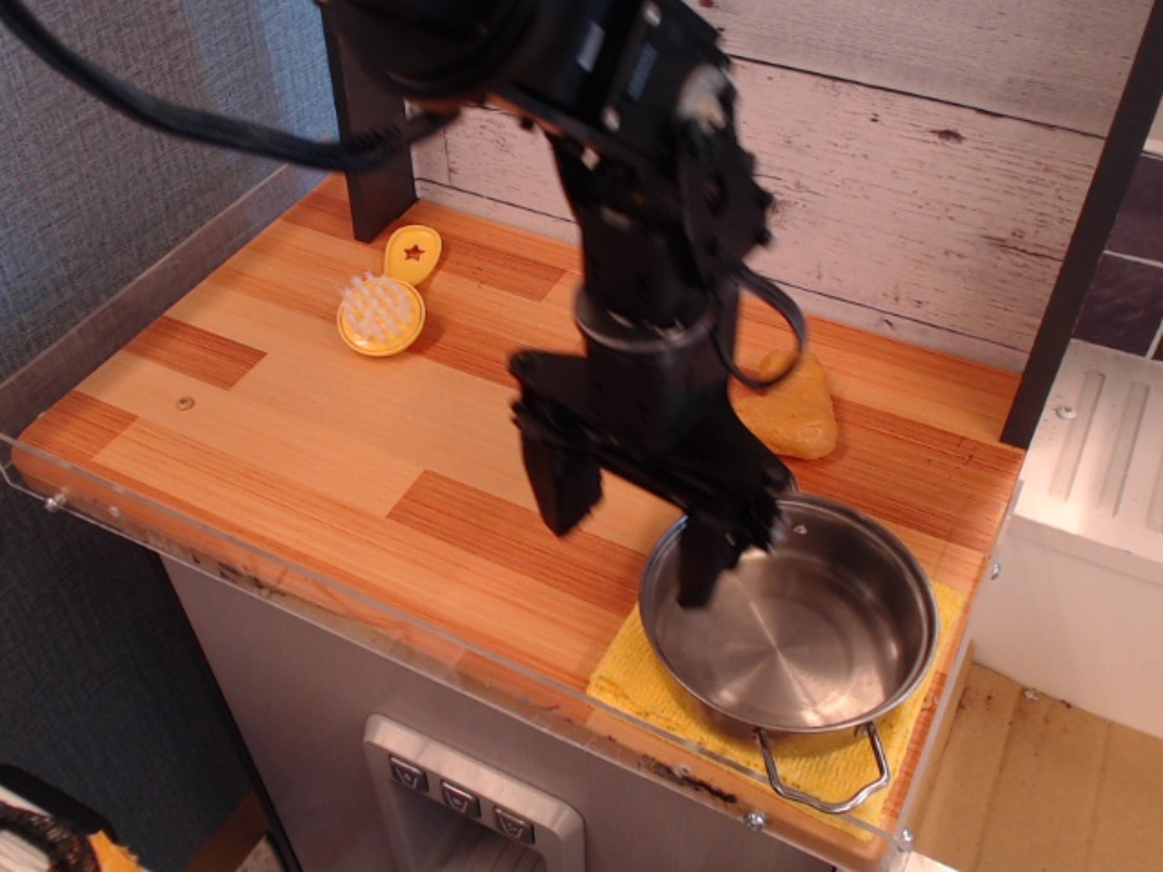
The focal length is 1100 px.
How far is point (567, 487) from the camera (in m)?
0.386
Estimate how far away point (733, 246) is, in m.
0.299
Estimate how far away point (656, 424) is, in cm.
32.8
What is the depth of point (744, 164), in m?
0.283
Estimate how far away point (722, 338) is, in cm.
34.0
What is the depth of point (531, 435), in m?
0.366
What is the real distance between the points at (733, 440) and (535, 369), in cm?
7.1
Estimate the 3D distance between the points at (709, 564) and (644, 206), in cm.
11.9
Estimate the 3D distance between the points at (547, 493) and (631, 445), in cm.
5.4
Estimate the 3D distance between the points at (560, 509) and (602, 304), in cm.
10.1
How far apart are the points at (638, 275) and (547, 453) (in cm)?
9.1
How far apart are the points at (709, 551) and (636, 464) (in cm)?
3.7
